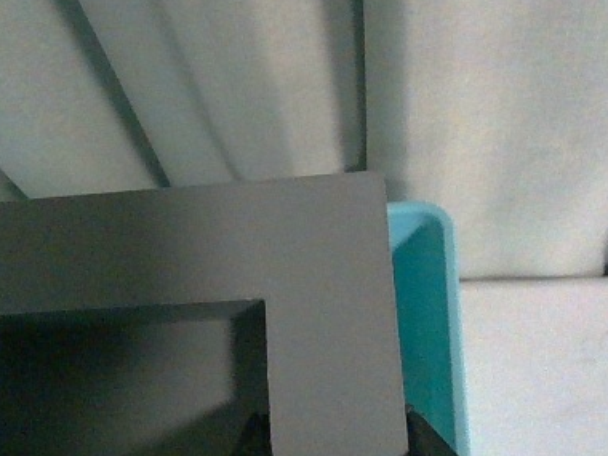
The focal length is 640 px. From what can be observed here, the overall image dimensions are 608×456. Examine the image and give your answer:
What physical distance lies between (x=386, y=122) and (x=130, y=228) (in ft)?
0.476

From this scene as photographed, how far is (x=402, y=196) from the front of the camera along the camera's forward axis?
25.8cm

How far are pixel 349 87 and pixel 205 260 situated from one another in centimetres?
14.5

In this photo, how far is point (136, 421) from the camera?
0.105 meters

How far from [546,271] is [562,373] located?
0.052 metres

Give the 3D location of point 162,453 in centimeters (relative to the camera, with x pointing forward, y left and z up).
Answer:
(10.3, 2.4, -3.8)

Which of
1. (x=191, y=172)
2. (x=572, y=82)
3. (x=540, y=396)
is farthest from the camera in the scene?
(x=540, y=396)

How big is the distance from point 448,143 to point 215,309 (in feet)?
0.514

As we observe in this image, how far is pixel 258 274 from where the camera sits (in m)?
0.097

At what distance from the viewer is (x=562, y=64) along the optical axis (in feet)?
0.704

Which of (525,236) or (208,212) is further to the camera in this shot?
(525,236)

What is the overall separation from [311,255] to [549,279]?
257mm

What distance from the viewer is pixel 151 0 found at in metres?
0.191

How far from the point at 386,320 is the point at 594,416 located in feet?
0.748

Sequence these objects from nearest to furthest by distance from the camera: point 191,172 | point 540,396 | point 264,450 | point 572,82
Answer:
1. point 264,450
2. point 572,82
3. point 191,172
4. point 540,396

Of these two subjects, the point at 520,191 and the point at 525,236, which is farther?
the point at 525,236

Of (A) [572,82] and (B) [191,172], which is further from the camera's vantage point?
(B) [191,172]

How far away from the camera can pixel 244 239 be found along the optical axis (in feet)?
0.325

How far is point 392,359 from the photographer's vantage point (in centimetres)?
9.2

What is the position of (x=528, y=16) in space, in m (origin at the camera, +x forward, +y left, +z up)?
(0.197, -0.065, 0.061)

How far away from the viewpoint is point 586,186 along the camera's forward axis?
0.265m

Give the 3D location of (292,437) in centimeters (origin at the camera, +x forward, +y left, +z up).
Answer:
(8.8, 0.2, -3.0)

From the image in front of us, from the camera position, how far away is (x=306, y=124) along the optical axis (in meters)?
0.234
